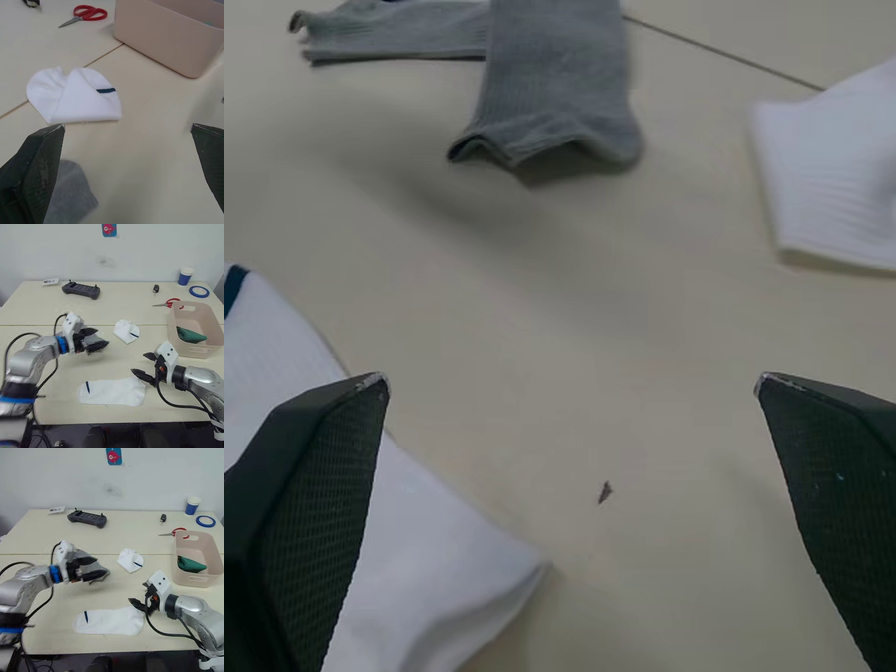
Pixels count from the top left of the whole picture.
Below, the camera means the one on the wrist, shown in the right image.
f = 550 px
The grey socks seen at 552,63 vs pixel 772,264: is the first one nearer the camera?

no

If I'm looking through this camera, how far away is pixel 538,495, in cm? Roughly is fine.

17 centimeters

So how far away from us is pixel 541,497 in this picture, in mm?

172 millimeters

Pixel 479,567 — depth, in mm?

155 millimeters

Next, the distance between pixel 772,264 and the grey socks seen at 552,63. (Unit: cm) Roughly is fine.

19 centimeters

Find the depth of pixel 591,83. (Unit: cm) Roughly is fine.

31 centimeters

